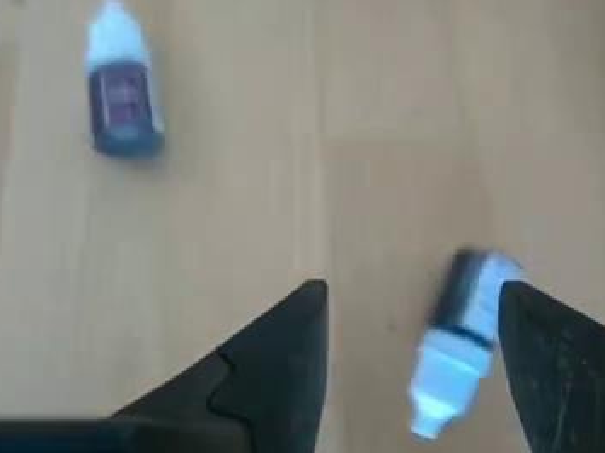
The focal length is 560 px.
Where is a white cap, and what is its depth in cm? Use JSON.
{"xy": [118, 43], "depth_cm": 15.7}
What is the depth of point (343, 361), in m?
0.150
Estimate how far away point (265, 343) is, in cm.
7.7
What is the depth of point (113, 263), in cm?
15.5
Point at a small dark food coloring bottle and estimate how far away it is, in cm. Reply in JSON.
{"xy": [125, 113], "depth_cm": 15.0}
